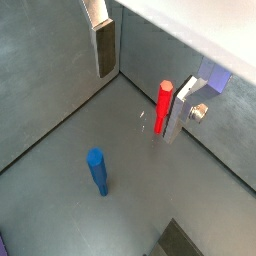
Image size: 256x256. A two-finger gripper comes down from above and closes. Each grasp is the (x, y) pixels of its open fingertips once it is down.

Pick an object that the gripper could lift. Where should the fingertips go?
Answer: [[83, 177], [112, 163]]

